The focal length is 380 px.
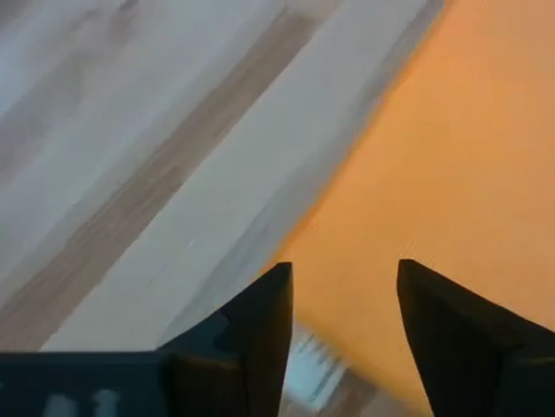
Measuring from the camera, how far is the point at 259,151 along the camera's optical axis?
19.9 cm

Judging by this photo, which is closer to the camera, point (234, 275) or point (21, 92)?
point (234, 275)

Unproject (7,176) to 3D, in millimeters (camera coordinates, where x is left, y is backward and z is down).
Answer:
(155, -228, -18)

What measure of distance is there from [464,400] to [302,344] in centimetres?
9.9

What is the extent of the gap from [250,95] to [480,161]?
127mm

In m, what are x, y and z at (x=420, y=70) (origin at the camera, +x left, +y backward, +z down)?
(-0.077, -0.197, -0.075)

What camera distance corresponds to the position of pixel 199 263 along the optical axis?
0.600 feet

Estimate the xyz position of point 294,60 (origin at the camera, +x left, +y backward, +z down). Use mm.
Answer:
(-10, -217, -85)

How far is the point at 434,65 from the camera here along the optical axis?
19.6 centimetres

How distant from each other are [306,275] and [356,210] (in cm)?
3.8

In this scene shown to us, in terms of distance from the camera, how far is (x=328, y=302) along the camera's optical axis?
6.41 inches

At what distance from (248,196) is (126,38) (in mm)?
146

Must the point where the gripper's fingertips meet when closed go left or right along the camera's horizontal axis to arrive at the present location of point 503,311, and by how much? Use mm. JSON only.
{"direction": "right", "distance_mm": 25}

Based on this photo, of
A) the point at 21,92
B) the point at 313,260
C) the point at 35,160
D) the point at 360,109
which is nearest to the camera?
the point at 313,260

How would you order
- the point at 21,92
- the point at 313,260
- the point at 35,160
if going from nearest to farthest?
the point at 313,260, the point at 35,160, the point at 21,92

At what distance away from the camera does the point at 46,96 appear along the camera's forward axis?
24.6 centimetres

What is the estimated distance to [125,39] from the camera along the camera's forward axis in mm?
251

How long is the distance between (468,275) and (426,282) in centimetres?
8.4

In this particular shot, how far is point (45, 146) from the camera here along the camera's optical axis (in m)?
0.230

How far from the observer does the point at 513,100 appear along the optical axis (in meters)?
0.179

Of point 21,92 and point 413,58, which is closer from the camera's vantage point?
point 413,58

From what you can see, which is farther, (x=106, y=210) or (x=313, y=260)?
(x=106, y=210)

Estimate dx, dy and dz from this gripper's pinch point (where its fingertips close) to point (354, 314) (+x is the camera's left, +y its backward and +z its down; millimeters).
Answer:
(-14, -51, 25)

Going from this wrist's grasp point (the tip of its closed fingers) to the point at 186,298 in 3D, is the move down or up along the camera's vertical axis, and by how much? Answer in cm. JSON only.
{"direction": "down", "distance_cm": 2.1}

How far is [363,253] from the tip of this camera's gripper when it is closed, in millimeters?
62

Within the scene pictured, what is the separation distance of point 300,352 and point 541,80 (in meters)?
0.180

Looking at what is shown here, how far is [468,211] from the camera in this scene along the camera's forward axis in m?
0.163
